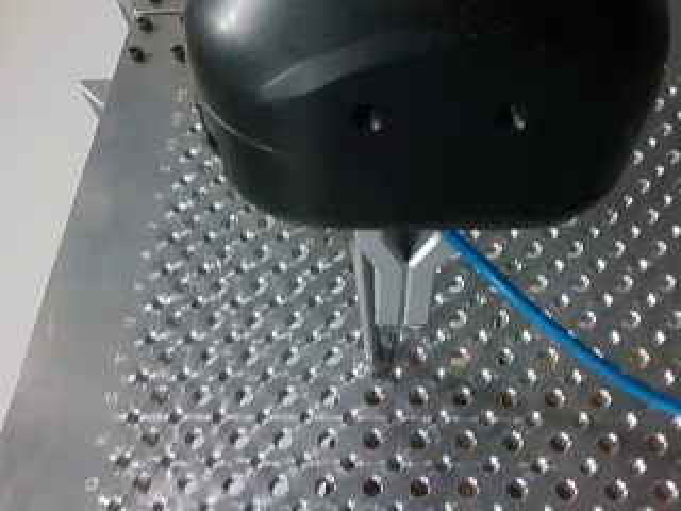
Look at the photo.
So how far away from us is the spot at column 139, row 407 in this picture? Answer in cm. 30.1 cm
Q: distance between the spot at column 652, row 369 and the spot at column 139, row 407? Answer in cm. 23.4 cm
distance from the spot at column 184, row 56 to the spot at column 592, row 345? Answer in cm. 30.6 cm
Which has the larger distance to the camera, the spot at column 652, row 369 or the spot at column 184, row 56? the spot at column 184, row 56
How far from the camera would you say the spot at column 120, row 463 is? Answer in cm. 28.7 cm
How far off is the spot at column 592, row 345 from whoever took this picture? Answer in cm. 29.5 cm
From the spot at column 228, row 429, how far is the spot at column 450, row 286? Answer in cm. 12.6 cm
